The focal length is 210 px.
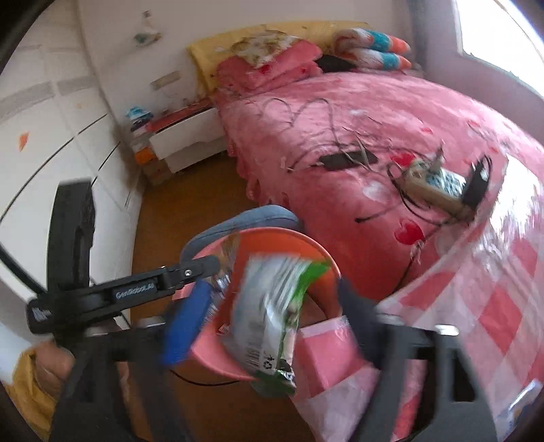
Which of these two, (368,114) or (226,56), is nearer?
(368,114)

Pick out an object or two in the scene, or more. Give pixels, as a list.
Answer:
- green-and-white wrapper (272,319)

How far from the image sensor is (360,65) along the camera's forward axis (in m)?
1.262

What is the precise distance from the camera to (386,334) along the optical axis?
0.067 m

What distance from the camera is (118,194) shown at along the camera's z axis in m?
1.147

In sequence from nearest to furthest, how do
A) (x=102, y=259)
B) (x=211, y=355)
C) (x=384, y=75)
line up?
(x=211, y=355)
(x=102, y=259)
(x=384, y=75)

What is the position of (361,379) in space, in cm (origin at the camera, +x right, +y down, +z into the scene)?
(5.9, 10.3, 10.3)

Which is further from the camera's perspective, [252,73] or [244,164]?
[252,73]

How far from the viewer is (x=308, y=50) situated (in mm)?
1065

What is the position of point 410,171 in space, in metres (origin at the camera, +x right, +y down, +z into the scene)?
(0.267, -0.106, 0.338)

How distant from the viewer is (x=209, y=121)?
1.240 meters

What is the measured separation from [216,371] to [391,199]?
0.371 meters

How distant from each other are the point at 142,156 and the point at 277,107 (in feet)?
3.852

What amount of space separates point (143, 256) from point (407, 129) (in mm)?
1393

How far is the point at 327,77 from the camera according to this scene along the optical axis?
119.5cm

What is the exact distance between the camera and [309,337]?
0.476 ft

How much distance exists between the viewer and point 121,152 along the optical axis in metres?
1.342

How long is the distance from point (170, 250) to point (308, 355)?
1085 mm
